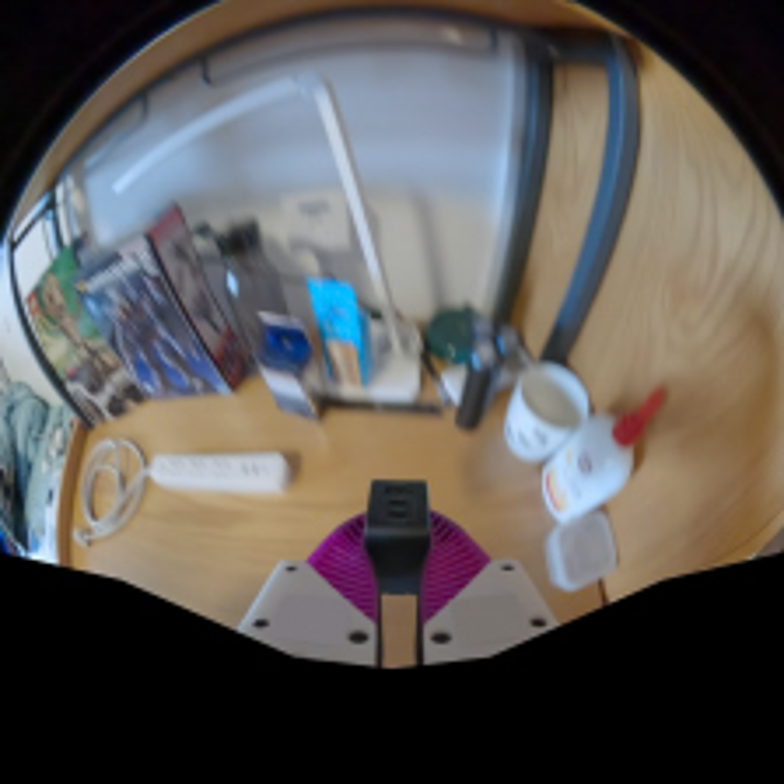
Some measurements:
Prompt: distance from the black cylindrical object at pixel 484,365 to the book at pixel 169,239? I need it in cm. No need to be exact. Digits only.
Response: 38

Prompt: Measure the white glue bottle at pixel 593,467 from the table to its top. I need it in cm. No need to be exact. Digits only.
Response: 17

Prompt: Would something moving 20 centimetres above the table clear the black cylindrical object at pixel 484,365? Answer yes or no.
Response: yes

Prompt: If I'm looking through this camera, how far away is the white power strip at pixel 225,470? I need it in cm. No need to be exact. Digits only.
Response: 34

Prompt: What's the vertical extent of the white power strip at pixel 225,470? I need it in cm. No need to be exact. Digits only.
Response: 3

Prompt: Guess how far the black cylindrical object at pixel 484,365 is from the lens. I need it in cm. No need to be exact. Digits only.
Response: 29

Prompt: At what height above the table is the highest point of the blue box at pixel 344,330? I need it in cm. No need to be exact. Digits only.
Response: 18

